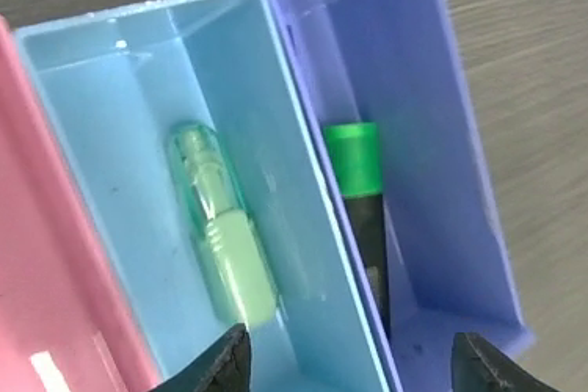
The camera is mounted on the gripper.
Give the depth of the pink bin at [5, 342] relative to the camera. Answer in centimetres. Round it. 22 centimetres
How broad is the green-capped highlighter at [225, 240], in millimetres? 23 millimetres
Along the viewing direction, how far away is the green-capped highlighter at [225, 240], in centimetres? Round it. 25 centimetres
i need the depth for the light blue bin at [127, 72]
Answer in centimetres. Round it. 23 centimetres
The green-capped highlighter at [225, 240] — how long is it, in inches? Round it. 3 inches
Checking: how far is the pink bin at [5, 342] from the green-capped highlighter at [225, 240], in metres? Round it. 0.09 metres
